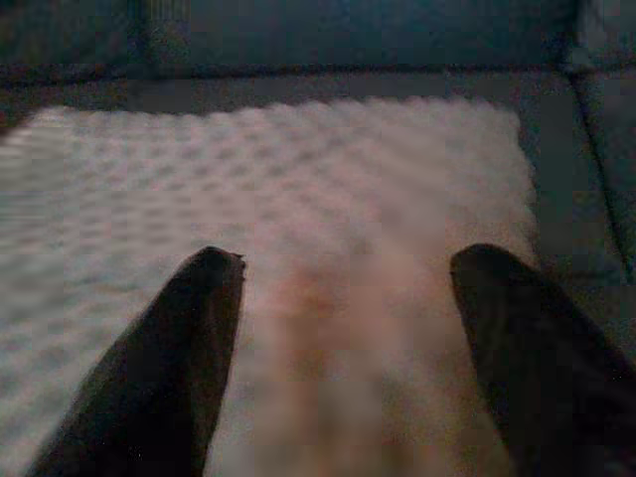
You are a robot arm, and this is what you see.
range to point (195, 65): 53 centimeters
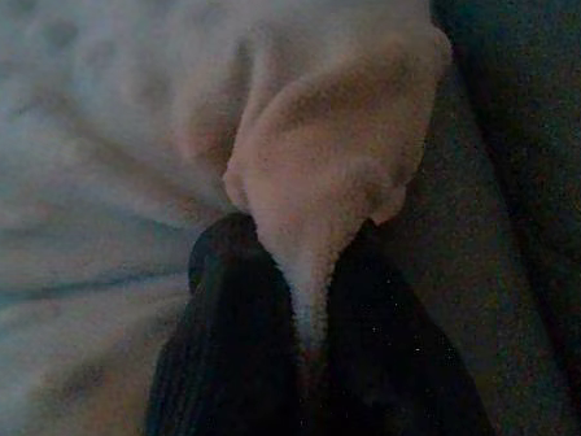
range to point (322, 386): 7 centimeters
